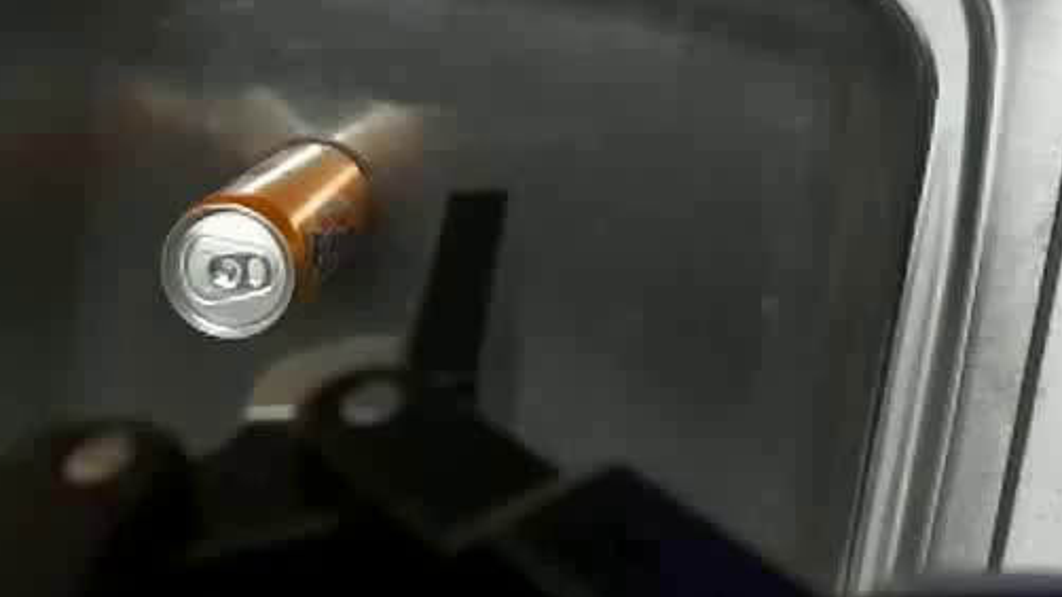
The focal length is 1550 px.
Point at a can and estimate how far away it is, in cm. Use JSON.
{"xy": [263, 233], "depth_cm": 61.6}
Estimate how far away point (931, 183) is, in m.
0.532
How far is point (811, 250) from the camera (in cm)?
67.2
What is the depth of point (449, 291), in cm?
13.5
